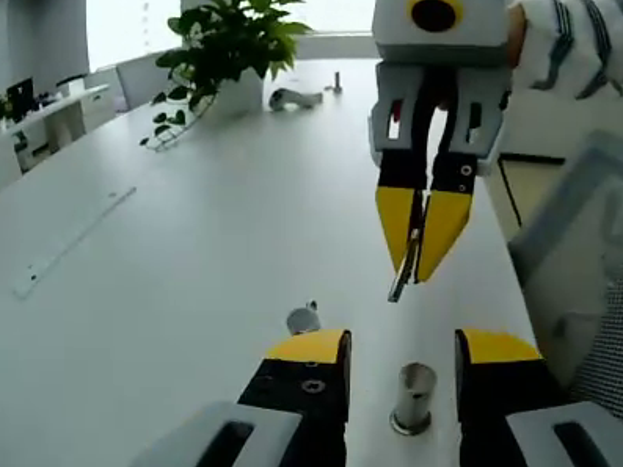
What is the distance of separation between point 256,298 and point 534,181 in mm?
2221

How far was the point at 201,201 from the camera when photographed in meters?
0.47

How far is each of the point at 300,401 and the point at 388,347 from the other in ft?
0.60

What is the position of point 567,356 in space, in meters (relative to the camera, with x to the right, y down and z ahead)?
(0.226, 0.128, 0.229)

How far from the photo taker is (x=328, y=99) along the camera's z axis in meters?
0.91

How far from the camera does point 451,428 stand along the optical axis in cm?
17.9

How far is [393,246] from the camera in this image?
161mm

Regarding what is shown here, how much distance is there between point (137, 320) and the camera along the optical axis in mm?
289

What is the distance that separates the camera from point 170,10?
2.42 metres

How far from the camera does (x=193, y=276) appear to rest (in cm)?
33.6

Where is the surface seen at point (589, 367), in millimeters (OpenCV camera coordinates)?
(226, 131, 197)

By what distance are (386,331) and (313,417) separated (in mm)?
198

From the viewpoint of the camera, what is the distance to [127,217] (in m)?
0.45

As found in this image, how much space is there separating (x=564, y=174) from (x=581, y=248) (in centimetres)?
7.6

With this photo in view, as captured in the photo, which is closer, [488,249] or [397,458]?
[397,458]

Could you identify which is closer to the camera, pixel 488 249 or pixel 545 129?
pixel 488 249

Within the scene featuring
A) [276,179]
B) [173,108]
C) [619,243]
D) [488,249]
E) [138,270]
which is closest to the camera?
[619,243]
